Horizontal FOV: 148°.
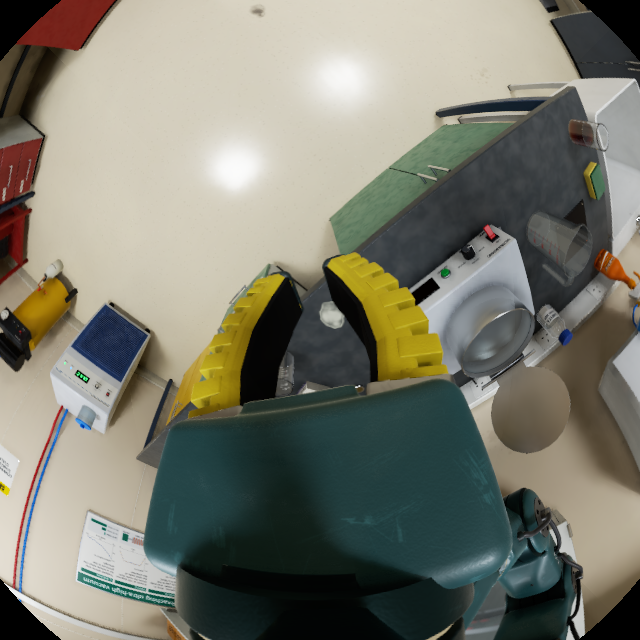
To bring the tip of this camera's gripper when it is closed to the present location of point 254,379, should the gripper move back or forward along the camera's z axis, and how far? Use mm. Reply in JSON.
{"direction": "back", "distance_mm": 50}

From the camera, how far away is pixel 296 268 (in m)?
1.42

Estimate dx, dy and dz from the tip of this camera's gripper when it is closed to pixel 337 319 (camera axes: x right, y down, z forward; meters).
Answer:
(0.045, 0.016, 0.433)

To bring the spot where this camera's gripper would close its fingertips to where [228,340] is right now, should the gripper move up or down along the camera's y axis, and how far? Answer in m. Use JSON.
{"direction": "down", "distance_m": 0.026}

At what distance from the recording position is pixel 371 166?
3.513 feet

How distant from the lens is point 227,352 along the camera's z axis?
91 millimetres

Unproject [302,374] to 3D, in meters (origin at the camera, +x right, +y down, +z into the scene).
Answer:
(-0.050, 0.154, 0.690)

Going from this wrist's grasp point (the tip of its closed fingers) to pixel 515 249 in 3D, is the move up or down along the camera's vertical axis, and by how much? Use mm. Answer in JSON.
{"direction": "up", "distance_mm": 119}

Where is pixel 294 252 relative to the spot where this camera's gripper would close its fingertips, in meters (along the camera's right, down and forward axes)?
(-0.140, -0.363, 1.220)

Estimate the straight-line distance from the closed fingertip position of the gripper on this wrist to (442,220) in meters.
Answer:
0.42

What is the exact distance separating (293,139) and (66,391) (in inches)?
76.97

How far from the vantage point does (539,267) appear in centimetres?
49.0

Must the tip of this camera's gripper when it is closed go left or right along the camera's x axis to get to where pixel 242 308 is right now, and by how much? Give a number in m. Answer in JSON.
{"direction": "left", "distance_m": 0.033}

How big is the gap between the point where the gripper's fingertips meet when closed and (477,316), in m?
0.38

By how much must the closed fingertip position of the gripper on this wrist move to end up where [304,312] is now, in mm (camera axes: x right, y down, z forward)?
(-31, 1, 417)

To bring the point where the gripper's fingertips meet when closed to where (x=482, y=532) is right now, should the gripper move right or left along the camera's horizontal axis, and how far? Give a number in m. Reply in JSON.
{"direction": "right", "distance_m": 0.029}

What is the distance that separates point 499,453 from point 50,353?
2.92m

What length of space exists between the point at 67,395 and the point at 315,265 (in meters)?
1.84

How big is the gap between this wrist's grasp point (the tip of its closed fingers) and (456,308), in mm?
416

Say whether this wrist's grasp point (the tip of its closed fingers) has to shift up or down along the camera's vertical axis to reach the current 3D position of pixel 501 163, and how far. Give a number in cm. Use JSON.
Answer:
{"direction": "up", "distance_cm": 30.4}
